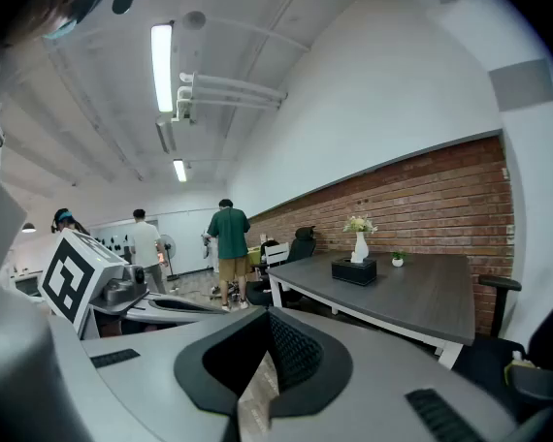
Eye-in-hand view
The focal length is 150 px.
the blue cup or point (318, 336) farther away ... not in the image
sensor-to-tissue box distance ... 63.4 cm
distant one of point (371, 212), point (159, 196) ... point (159, 196)
